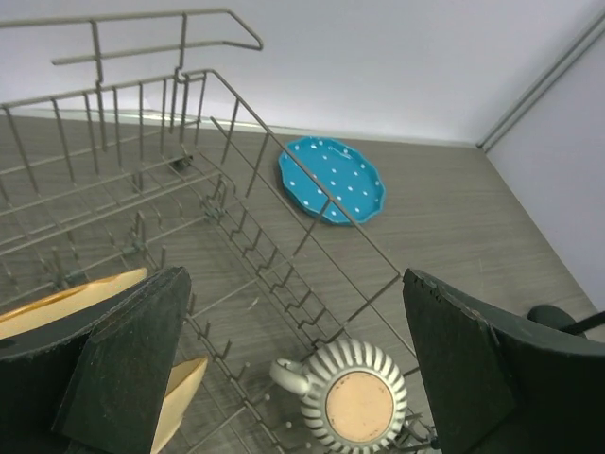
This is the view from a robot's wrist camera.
**Question:** depth of the ribbed mug at column 352, row 402
**Answer:** roughly 0.315 meters

**Question:** Depth check: which is nearer the camera, the blue dotted plate at column 331, row 177 or the point at column 62, row 381?
**Answer:** the point at column 62, row 381

**Question:** From the camera, how far is the point at column 571, row 65?
**Answer:** roughly 0.776 meters

**Question:** What depth does the camera see the point at column 576, row 204 at?
**Answer:** roughly 0.785 meters

**Question:** What is the direct line distance between the ribbed mug at column 352, row 402 and the blue dotted plate at column 331, row 177?
**Answer:** roughly 0.418 meters

